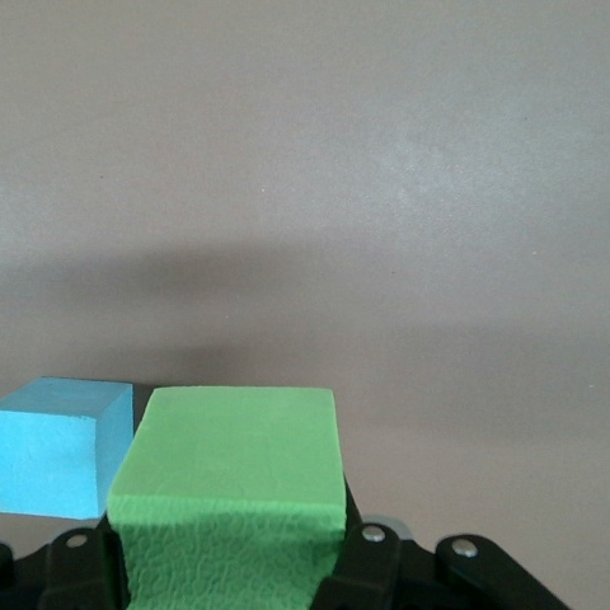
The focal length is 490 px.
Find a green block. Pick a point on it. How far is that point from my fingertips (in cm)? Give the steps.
Where the fingertips would meet: at (239, 486), depth: about 16.4 cm
Green block: at (228, 494), depth: about 11.5 cm
Ahead = object depth - fingertip depth = 11.5 - 16.4 = -4.9 cm
Right of the fingertips: about 0.0 cm
Down from the fingertips: about -1.6 cm
Straight-line distance = sqrt(ahead^2 + right^2 + down^2) = sqrt((-4.9)^2 + 0.0^2 + (-1.6)^2) = 5.2 cm
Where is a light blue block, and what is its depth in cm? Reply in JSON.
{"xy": [59, 435], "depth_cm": 25.5}
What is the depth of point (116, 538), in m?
0.12
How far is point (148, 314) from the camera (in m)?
0.30
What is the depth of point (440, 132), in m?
0.27
